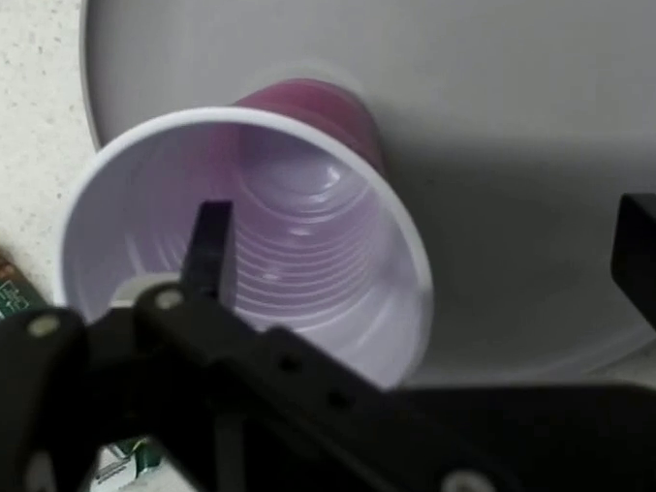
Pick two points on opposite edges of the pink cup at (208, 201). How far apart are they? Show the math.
Physical size ≈ 7.8 cm
Edges: (86, 173), (423, 250)
Size in the image = √((423 - 86)² + (250 - 173)²) = 346 px
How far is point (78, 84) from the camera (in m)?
0.29
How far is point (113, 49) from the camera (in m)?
0.27
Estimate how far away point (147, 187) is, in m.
0.20
